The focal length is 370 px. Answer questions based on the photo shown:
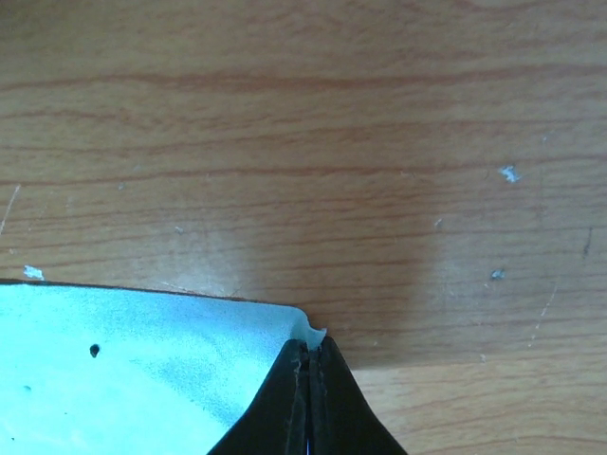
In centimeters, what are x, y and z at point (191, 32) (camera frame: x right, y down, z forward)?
(-2.2, -3.8, 7.2)

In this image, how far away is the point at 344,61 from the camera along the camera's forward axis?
72 millimetres

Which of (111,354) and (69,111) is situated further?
(111,354)

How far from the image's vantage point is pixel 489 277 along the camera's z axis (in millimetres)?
85

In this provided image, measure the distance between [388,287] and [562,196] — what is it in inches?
1.64

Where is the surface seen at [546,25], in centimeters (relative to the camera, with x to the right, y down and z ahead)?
(4.4, -3.7, 6.7)

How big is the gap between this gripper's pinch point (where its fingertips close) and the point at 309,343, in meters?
0.003

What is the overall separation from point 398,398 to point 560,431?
0.044m

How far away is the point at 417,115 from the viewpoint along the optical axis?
0.243 feet

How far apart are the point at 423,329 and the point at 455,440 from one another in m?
0.039

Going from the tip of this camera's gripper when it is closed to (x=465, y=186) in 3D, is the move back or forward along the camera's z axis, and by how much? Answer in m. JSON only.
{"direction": "back", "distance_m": 0.017}

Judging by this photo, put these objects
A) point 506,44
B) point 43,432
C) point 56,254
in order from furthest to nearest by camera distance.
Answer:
point 43,432, point 56,254, point 506,44

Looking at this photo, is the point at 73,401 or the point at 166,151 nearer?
the point at 166,151

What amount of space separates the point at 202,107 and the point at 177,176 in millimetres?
16

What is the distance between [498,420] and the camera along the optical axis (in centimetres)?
9.9

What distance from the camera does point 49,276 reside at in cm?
9.5

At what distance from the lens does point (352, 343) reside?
3.71 inches

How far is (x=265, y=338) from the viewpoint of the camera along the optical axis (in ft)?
0.315

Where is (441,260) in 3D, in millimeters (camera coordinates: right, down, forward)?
(32, 8, 85)

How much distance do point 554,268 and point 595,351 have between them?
0.026 m

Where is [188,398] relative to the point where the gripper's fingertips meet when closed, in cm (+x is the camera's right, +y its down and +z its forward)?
(-3.4, 1.7, 1.0)

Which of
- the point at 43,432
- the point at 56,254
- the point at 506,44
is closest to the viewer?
the point at 506,44

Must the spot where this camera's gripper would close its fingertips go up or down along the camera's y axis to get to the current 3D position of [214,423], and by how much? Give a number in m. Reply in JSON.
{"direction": "down", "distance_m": 0.026}

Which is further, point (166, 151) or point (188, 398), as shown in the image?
point (188, 398)

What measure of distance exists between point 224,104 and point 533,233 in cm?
7.2

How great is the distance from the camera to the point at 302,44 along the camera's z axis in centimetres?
7.1

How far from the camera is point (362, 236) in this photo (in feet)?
0.276
